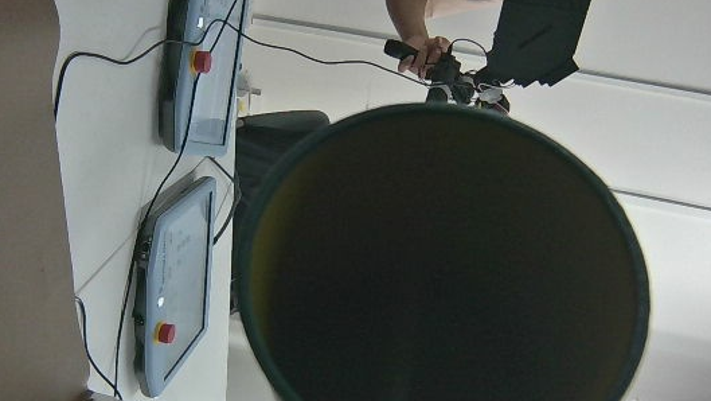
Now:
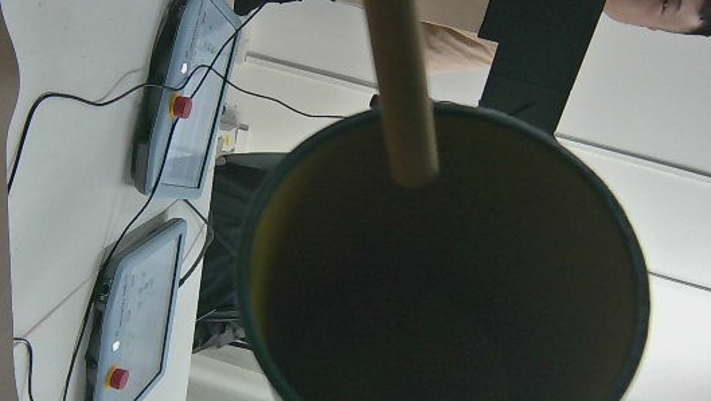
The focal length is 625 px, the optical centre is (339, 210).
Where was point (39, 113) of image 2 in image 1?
[70, 73]
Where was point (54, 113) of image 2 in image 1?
[83, 73]
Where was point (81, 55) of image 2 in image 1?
[102, 14]
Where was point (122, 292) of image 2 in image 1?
[162, 250]
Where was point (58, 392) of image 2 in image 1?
[111, 348]
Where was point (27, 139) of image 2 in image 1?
[61, 99]
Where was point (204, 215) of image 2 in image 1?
[231, 174]
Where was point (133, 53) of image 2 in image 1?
[151, 10]
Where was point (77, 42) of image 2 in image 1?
[98, 0]
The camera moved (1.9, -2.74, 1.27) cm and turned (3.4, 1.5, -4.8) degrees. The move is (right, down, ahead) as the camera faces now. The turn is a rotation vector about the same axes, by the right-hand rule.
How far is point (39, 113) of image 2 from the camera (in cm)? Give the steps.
Match in image 1: (70, 73)
Lens distortion: small
Corrected for the turn = (70, 73) rotated by (-3.4, -1.5, 4.8) degrees = (65, 87)
Disparity in x = 65 − 39 = 26 px
Pixels from centre = 65 − 339 = -274 px
Depth = (focal length × move right − pixels from centre × move ahead) / disparity = (625 × 1.9 − (-274) × 1.27) / 26 = (1187.5 − (-347.98)) / 26 = 1535.48 / 26 = 59.1 cm
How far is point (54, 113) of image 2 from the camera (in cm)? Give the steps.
Match in image 1: (83, 73)
Lens distortion: small
Corrected for the turn = (83, 73) rotated by (-3.4, -1.5, 4.8) degrees = (78, 89)
Disparity in x = 78 − 54 = 24 px
Pixels from centre = 78 − 339 = -261 px
Depth = (focal length × move right − pixels from centre × move ahead) / disparity = (625 × 1.9 − (-261) × 1.27) / 24 = (1187.5 − (-331.47)) / 24 = 1518.97 / 24 = 63.3 cm
